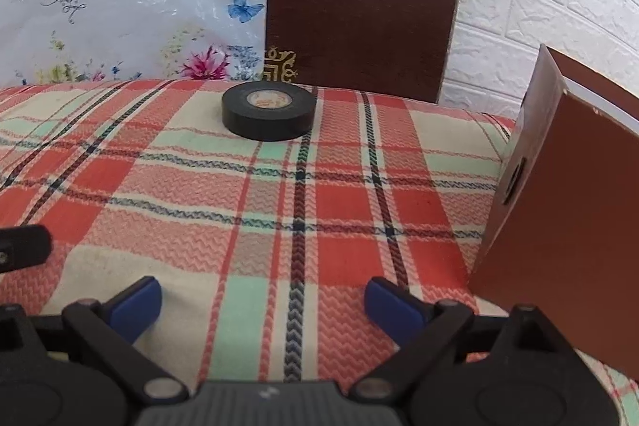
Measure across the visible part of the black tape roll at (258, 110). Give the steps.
Actual span ≈ 7.1 cm
Edges: (222, 111), (314, 111)
Span in pixels = 314 - 222 = 92 px
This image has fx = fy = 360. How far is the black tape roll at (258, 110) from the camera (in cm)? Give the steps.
Distance from the camera = focal length × actual span / span in pixels = 360 × 7.1 / 92 = 27.8 cm
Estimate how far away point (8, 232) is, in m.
0.115
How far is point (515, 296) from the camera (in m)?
0.135
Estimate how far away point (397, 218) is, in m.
0.197
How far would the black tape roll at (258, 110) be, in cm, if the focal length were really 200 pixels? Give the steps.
Distance from the camera = focal length × actual span / span in pixels = 200 × 7.1 / 92 = 15.4 cm
